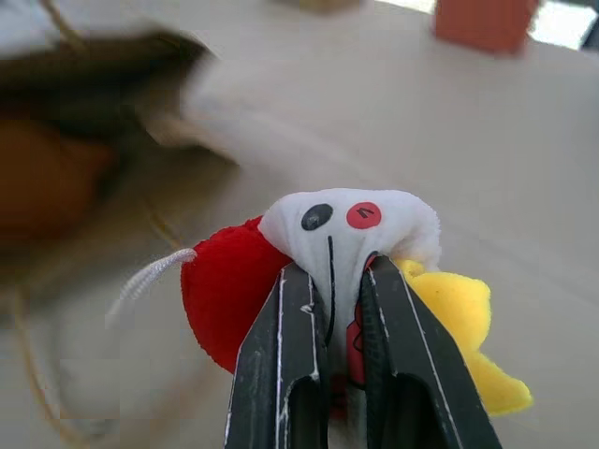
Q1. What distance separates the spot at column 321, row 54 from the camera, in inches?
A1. 16.9in

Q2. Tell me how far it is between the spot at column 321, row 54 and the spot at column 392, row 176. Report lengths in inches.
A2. 8.9in

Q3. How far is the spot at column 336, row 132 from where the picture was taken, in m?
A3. 0.319m

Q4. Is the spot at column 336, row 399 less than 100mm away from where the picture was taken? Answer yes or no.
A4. Yes

